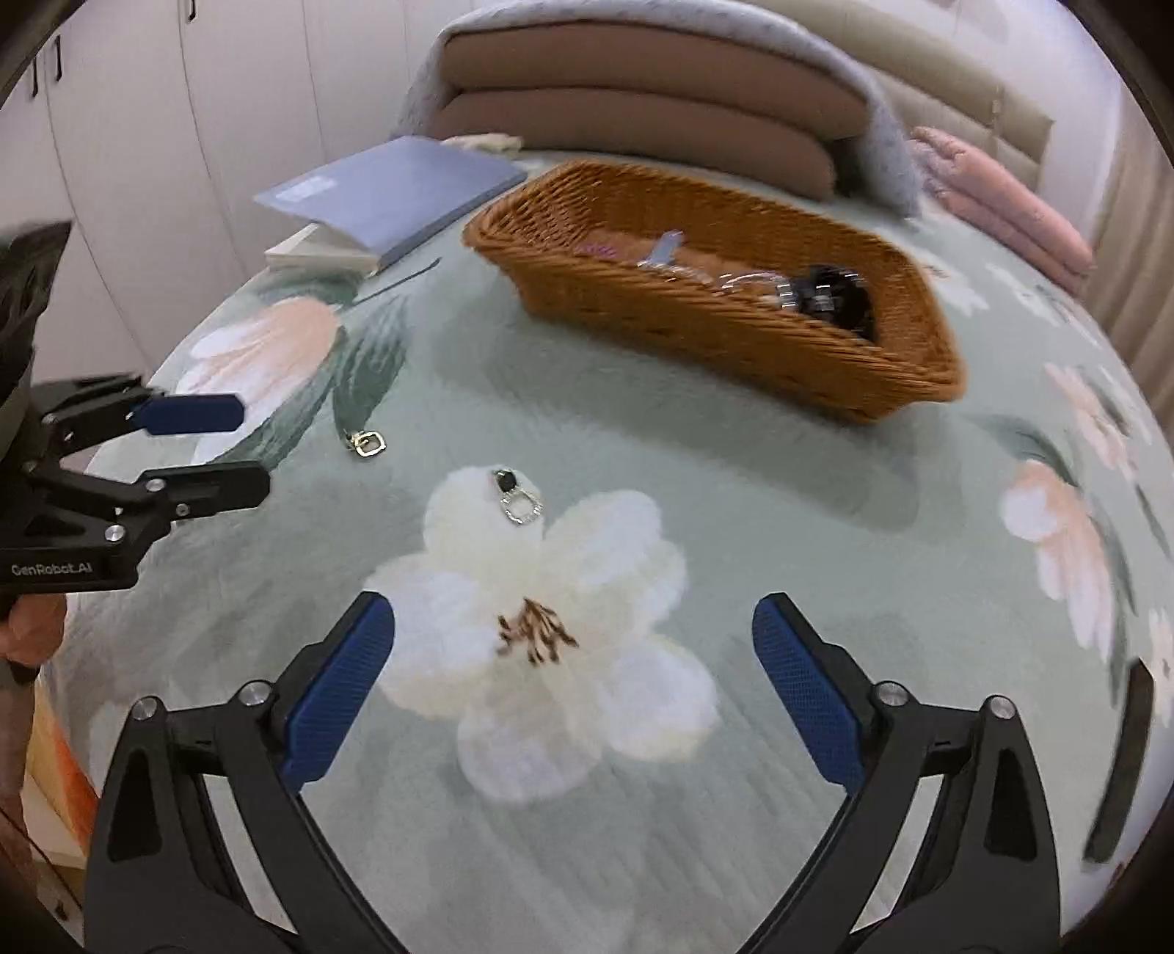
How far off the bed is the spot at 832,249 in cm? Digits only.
4.5
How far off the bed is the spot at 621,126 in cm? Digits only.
5.0
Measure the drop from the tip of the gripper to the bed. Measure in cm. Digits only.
4.0
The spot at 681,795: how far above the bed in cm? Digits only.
0.0
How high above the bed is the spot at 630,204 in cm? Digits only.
3.5
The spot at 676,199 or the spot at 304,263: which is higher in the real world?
spot at 676,199
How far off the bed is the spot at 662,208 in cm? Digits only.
3.6
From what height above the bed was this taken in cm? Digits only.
16.5
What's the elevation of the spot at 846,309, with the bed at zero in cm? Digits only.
4.3
